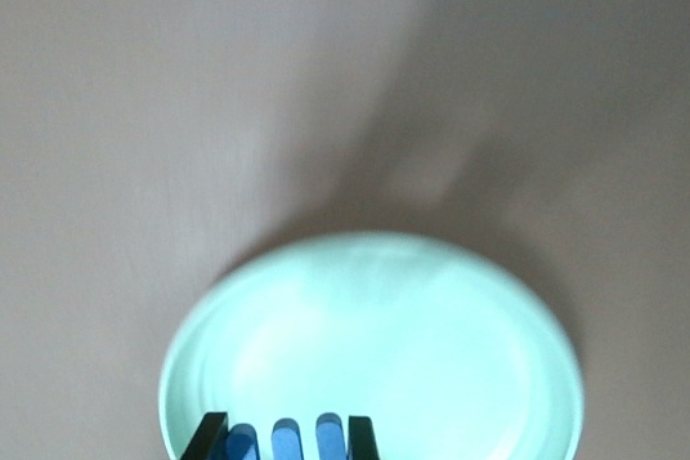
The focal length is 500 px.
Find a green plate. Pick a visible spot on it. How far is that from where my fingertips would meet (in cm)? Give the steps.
Where the fingertips would meet: pixel (286, 457), depth ≈ 16.4 cm
Green plate: pixel (407, 333), depth ≈ 23.8 cm
Forward = object depth - fingertip depth = 23.8 - 16.4 = 7.4 cm
Right of the fingertips ≈ 5.3 cm
Down from the fingertips ≈ -3.1 cm
Straight-line distance = √(forward² + right² + down²) = √(7.4² + 5.3² + (-3.1)²) = 9.6 cm
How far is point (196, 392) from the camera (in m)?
0.25
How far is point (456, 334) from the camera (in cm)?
23.6
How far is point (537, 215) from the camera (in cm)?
21.6
